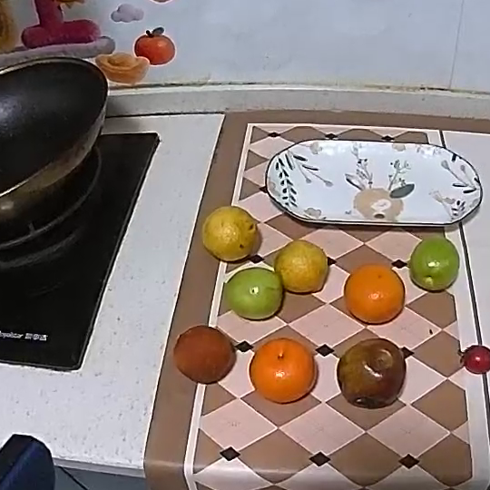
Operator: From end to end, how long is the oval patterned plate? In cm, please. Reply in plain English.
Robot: Roughly 28.1 cm.
